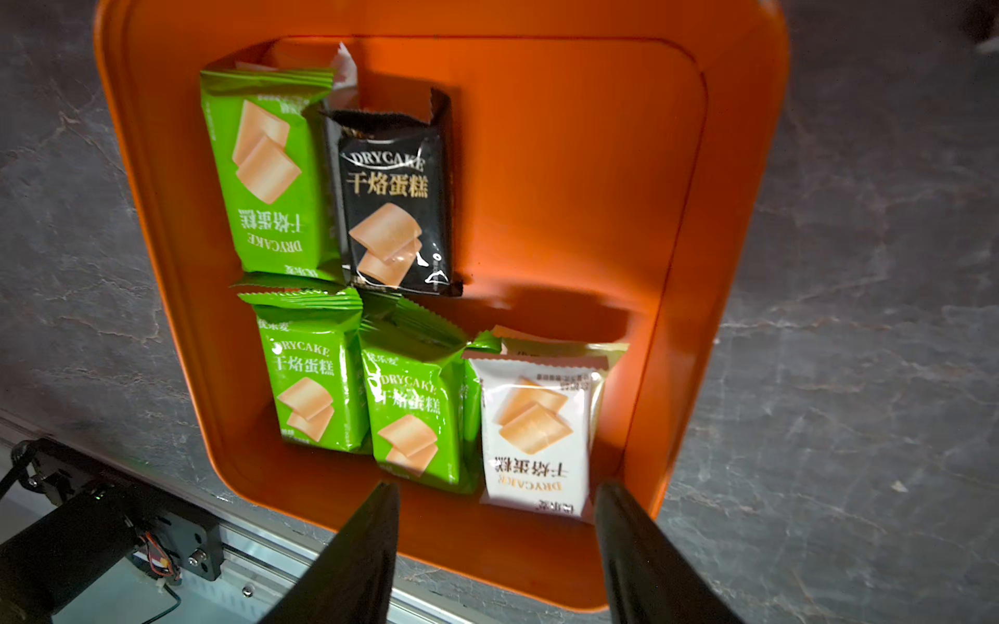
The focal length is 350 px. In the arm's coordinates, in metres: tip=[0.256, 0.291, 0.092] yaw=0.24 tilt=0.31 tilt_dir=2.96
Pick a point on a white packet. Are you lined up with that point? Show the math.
White packet: at (536, 391)
Spot straight below the gripper: (530, 400)
Offset right in the image ≈ 0.002 m
Offset up in the image ≈ 0.005 m
Image right, in the arm's axes = (cos(yaw), sin(yaw)) = (cos(0.24), sin(0.24)) = (0.971, 0.238)
Image up, in the arm's axes = (-sin(yaw), cos(yaw)) = (-0.238, 0.971)
Move = offset right × image right + offset up × image up = 0.002 × (0.971, 0.238) + 0.005 × (-0.238, 0.971) = (0.001, 0.005) m
New position = tip + move = (0.256, 0.291) + (0.001, 0.005) = (0.257, 0.296) m
Length of the move = √(0.001² + 0.005²) = 0.005 m
Lined up (within 0.02 m)? 0.005 < 0.02, so yes
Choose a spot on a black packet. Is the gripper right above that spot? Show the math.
Black packet: at (386, 148)
Spot straight below the gripper: (530, 400)
Offset right in the image ≈ -0.059 m
Offset up in the image ≈ 0.088 m
Image right, in the arm's axes = (cos(yaw), sin(yaw)) = (cos(0.24), sin(0.24)) = (0.971, 0.238)
Image up, in the arm's axes = (-sin(yaw), cos(yaw)) = (-0.238, 0.971)
Move = offset right × image right + offset up × image up = -0.059 × (0.971, 0.238) + 0.088 × (-0.238, 0.971) = (-0.078, 0.071) m
New position = tip + move = (0.256, 0.291) + (-0.078, 0.071) = (0.178, 0.362) m
Length of the move = √((-0.078)² + 0.071²) = 0.105 m
Lined up (within 0.02 m)? 0.105 ≥ 0.02, so no
